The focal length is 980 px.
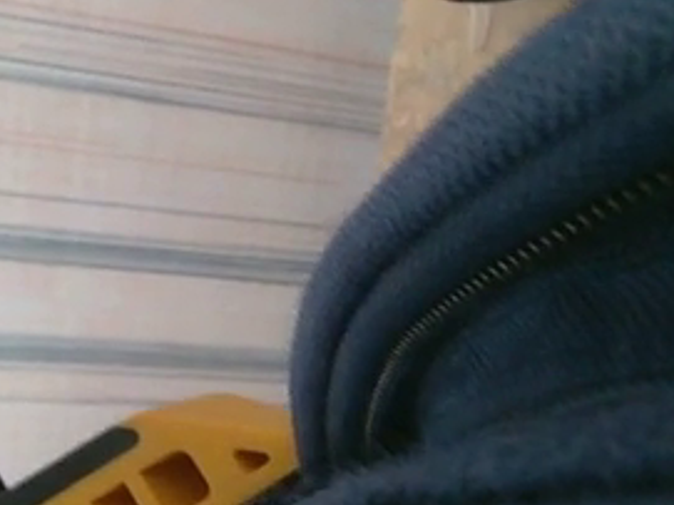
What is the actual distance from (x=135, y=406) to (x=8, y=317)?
0.112 meters

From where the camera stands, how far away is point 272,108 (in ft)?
2.266

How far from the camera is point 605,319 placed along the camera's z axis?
0.222ft

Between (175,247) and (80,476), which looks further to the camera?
(175,247)

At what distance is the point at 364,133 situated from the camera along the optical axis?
0.722 m

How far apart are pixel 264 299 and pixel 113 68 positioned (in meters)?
0.196

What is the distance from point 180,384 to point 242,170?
0.523 ft

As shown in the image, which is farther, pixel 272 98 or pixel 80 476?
pixel 272 98

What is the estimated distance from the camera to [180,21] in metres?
0.653

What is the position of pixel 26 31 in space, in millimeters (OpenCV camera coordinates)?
(-197, -140, 610)

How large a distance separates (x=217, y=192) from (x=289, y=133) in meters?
0.067

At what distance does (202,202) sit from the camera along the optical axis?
0.680m

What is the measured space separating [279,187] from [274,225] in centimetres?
2.7

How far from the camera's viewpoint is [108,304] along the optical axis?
26.13 inches

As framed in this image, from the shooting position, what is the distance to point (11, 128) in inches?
24.27

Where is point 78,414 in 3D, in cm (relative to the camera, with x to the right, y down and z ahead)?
(-18.0, 11.3, 66.8)

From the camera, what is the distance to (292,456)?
17.2 centimetres

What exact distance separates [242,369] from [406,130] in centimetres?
21.7

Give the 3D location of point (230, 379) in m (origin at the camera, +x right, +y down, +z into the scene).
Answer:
(-0.079, 0.093, 0.712)

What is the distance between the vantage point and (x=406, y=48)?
63.3 centimetres
